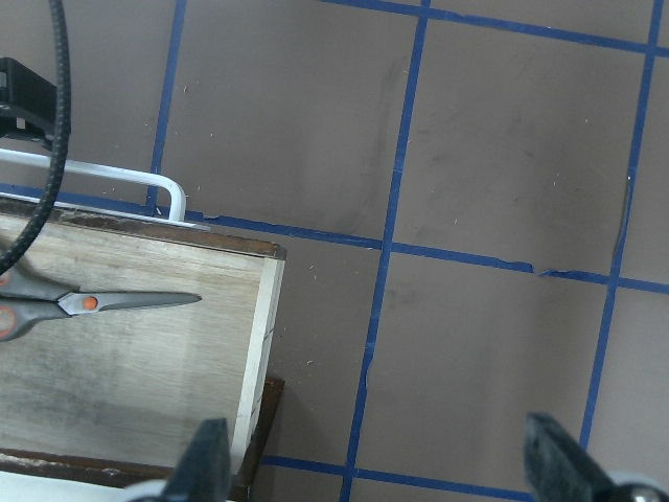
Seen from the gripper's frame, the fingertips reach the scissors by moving 24.4 cm left, 0.1 cm up and 20.5 cm forward.
